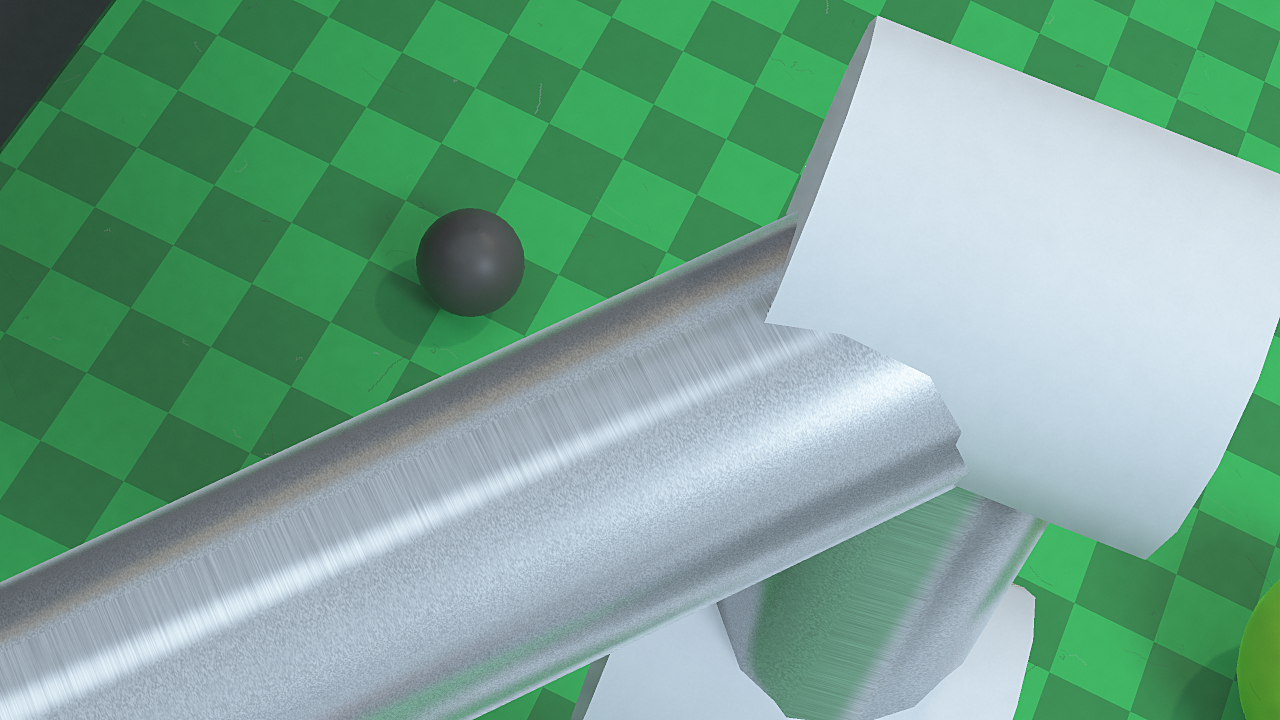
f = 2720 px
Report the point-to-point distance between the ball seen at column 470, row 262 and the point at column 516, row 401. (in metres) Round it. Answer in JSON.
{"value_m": 0.36}
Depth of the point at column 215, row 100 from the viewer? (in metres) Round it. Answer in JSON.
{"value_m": 0.90}
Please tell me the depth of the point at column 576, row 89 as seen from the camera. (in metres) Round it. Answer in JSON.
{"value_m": 0.94}
